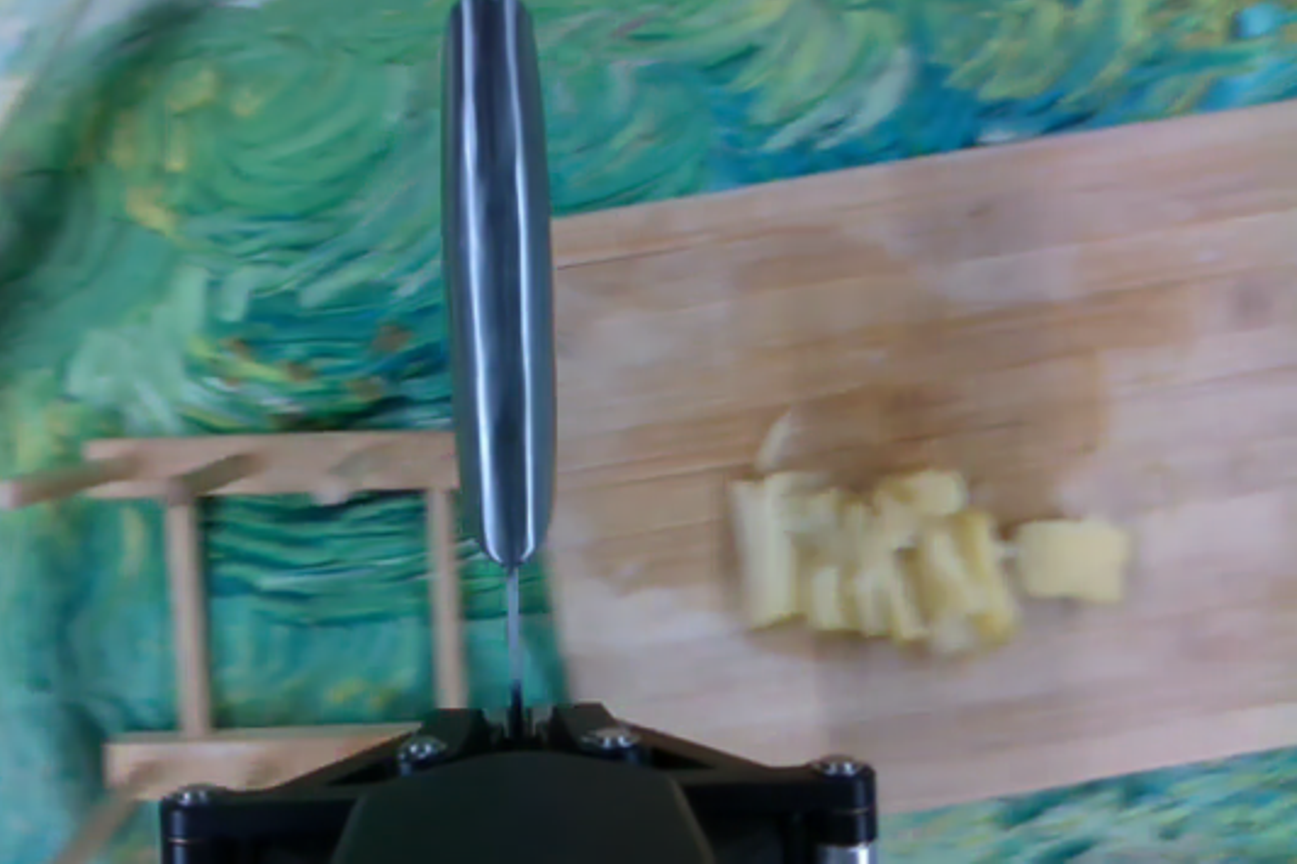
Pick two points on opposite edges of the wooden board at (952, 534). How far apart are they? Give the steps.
Physical size ≈ 22.5 cm
Endpoints: (898, 163), (990, 794)
Size in pixels = √((990 − 898)² + (794 − 163)²) = 638 px
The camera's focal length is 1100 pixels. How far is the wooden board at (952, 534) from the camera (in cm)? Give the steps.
Distance from the camera = focal length × physical size ÷ size in pixels = 1100 × 22.5 ÷ 638 = 38.8 cm
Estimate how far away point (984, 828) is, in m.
0.396
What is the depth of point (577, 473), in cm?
38.3
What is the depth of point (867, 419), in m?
0.385
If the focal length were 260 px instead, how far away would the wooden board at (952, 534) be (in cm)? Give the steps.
Distance from the camera = focal length × physical size ÷ size in pixels = 260 × 22.5 ÷ 638 = 9.2 cm
